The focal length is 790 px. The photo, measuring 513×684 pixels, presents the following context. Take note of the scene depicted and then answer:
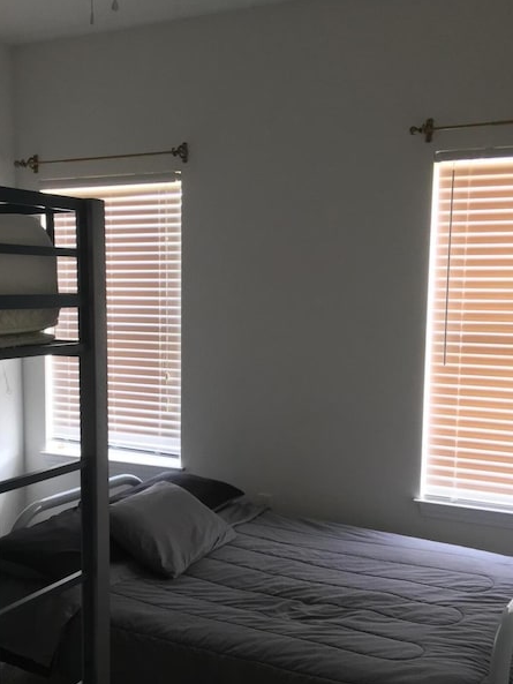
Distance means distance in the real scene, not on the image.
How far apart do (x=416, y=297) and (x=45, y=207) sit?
80.9 inches

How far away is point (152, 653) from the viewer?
2.41 metres

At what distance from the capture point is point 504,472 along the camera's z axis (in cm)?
342

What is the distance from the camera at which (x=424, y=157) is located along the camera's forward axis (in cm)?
349

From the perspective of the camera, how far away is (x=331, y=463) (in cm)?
375

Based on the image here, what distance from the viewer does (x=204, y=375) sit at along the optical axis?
13.2ft

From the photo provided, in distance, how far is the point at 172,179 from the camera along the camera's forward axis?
406cm

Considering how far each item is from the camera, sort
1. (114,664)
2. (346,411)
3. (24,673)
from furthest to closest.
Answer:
1. (346,411)
2. (24,673)
3. (114,664)

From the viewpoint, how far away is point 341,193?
3670mm

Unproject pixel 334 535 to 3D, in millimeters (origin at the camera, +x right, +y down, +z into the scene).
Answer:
(338, 835, 3381)

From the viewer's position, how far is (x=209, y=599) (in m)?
2.70

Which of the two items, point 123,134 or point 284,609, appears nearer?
point 284,609

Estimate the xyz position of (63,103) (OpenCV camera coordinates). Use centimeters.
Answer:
(-105, -130, 434)

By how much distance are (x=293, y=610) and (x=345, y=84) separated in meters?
2.31

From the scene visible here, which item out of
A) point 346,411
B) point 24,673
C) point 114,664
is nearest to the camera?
point 114,664

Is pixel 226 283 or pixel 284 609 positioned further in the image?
pixel 226 283

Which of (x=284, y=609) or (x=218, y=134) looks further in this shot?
(x=218, y=134)

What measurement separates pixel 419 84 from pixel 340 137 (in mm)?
398

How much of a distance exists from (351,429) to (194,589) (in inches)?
48.4

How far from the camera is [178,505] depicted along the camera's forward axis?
318cm

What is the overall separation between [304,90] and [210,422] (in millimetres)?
1662

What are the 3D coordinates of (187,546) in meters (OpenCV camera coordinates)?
(-0.27, 0.79, 3.01)

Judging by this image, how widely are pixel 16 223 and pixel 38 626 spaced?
4.91 feet
